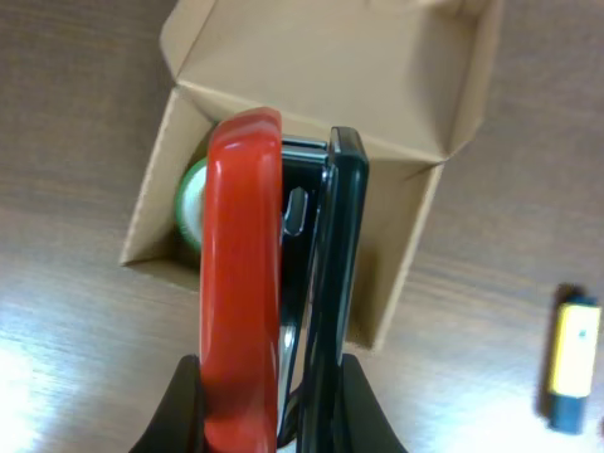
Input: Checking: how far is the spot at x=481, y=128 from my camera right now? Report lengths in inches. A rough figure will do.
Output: The spot at x=481, y=128 sits about 15 inches away.
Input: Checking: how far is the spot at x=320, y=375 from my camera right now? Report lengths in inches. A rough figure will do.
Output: The spot at x=320, y=375 sits about 3 inches away.
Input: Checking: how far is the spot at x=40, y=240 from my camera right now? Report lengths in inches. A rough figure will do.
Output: The spot at x=40, y=240 sits about 15 inches away.
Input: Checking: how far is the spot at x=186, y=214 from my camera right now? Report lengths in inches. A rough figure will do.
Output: The spot at x=186, y=214 sits about 13 inches away.
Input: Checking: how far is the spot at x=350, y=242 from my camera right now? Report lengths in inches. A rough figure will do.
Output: The spot at x=350, y=242 sits about 3 inches away.
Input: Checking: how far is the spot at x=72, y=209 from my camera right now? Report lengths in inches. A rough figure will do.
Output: The spot at x=72, y=209 sits about 15 inches away.
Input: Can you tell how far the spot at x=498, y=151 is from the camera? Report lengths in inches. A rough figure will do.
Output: That's 15 inches.
